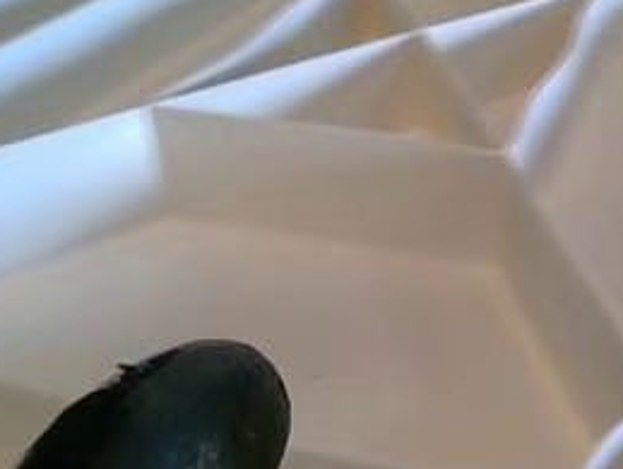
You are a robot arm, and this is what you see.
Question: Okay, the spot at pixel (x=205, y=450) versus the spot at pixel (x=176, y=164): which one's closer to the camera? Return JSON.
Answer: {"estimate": "spot at pixel (x=205, y=450)"}

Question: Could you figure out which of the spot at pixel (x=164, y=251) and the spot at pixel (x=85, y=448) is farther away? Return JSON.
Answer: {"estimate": "spot at pixel (x=164, y=251)"}

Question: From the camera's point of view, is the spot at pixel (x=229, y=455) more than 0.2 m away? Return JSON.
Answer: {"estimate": false}

